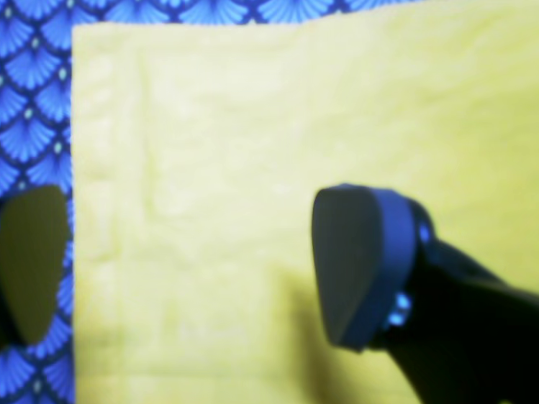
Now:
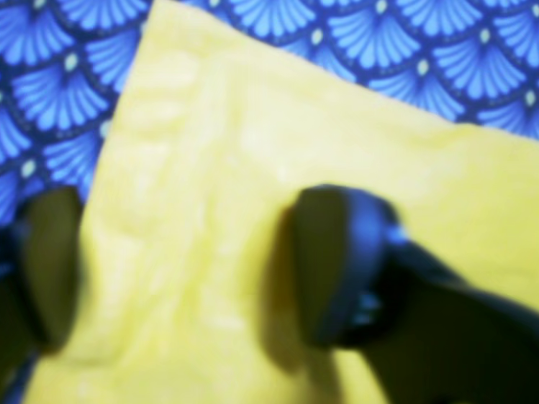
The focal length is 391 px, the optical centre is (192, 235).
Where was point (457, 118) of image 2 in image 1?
[327, 9]
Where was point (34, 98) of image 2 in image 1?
[50, 103]
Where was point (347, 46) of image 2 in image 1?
out of view
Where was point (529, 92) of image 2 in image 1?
out of view
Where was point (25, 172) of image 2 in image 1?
[58, 149]
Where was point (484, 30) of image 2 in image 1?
out of view
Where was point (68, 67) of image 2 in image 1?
[63, 77]
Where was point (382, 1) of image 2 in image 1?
out of view
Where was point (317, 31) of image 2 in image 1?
out of view
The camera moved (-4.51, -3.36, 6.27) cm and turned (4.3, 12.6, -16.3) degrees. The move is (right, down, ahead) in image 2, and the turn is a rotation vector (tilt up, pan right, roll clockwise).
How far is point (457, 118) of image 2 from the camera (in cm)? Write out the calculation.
Same point in image 1: (327, 9)
Lens distortion: small
Without the rotation = (327, 9) rotated by (-4.3, -12.6, 16.3) degrees = (282, 89)
Disparity in x = 282 - 457 = -175 px
Pixels from centre = 282 - 192 = 90 px
Depth = (focal length * move right - pixels from centre * move ahead) / disparity = (391 * (-4.51) - 90 * 6.27) / (-175) = (-1763.41 - 564.3) / (-175) = -2327.71 / (-175) = 13.3 cm
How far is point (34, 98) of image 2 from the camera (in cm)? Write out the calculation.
Same point in image 1: (50, 103)
Lens distortion: small
Without the rotation = (50, 103) rotated by (-4.3, -12.6, 16.3) degrees = (-7, 74)
Disparity in x = -7 - 34 = -41 px
Pixels from centre = -7 - 192 = -199 px
Depth = (focal length * move right - pixels from centre * move ahead) / disparity = (391 * (-4.51) - (-199) * 6.27) / (-41) = (-1763.41 - (-1247.73)) / (-41) = -515.68 / (-41) = 12.6 cm
